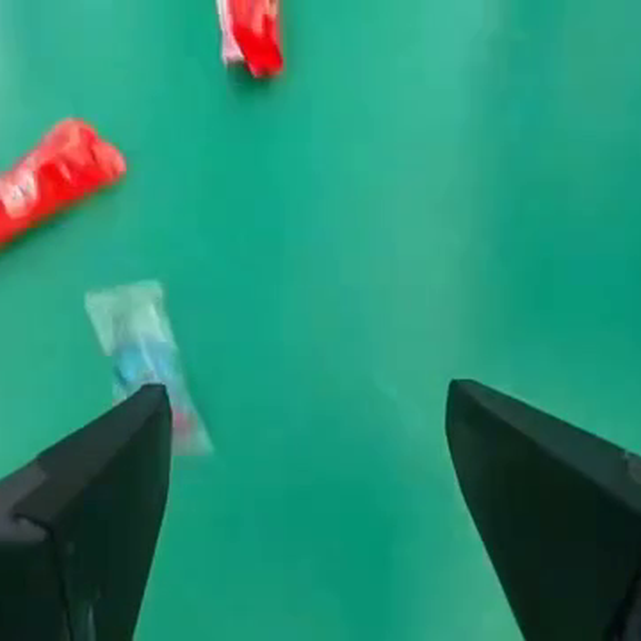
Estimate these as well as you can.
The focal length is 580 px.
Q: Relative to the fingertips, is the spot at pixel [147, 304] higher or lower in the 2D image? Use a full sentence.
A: The spot at pixel [147, 304] is higher in the 2D image.
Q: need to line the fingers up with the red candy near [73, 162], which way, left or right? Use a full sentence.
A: To center on the red candy near [73, 162], the arm must translate left.
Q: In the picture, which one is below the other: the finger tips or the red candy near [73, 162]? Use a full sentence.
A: The finger tips appear below the red candy near [73, 162] in the picture.
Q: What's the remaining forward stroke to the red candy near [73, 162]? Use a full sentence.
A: The axial distance from the jaws to the red candy near [73, 162] is 18.2 centimetres.
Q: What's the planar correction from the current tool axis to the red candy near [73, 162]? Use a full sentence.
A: Aligning the claw with the red candy near [73, 162] in the end effector's frame takes 9.4 centimetres left and 3.0 centimetres up.
